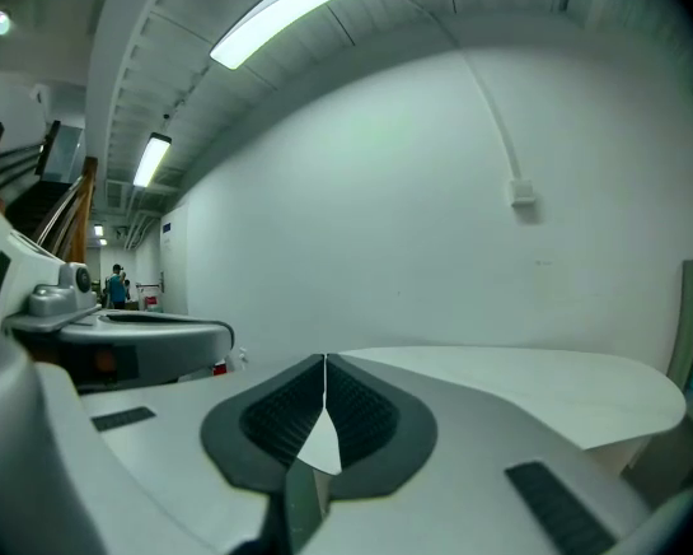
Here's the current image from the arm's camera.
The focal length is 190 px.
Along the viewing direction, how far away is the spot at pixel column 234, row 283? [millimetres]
1434 mm
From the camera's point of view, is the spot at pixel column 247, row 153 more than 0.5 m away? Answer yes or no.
Yes
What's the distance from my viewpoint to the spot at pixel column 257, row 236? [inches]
49.5 in
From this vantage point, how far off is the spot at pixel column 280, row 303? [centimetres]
118.5 cm
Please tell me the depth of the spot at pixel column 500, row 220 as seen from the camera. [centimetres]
62.5 cm
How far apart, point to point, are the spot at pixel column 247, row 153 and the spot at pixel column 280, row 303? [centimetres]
126.9 cm
